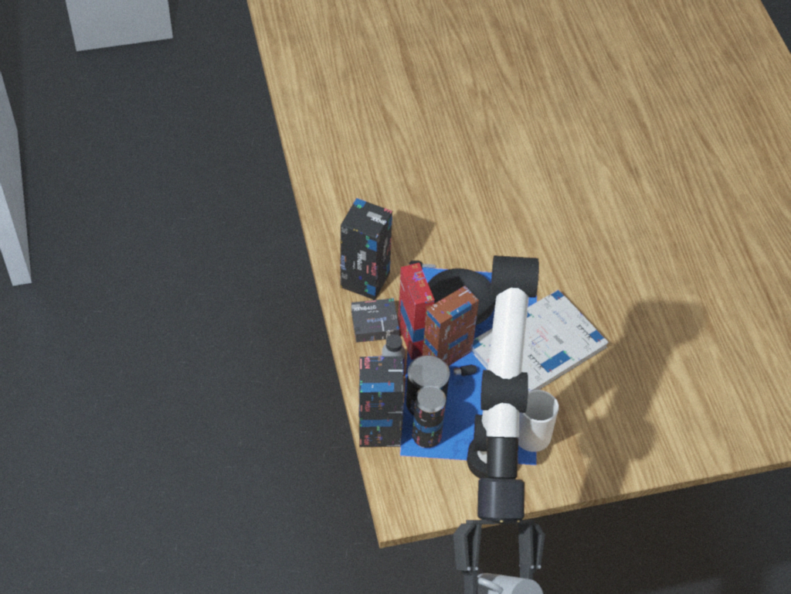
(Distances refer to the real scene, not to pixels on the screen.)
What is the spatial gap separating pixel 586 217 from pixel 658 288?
21.7 centimetres

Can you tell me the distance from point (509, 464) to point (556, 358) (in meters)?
0.504

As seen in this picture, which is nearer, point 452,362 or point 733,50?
point 452,362

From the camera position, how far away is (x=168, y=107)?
3.834 meters

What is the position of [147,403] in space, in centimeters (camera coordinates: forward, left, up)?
(326.8, 59.6, -25.5)

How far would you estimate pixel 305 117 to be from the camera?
2910mm

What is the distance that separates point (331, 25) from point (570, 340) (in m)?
0.983

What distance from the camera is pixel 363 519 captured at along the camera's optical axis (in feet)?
10.192

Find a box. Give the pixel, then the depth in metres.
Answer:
(380, 401), 2.318 metres

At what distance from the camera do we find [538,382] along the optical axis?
2.515 m

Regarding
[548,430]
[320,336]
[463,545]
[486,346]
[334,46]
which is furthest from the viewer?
[320,336]

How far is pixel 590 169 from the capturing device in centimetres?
284.9

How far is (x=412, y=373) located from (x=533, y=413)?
0.784 ft

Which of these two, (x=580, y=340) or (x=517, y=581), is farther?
(x=580, y=340)

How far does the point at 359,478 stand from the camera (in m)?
3.167

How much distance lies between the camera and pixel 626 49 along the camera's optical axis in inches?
120.52

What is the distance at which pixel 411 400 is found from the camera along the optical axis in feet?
8.028

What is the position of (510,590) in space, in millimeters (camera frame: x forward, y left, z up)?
(2037, -173, -438)
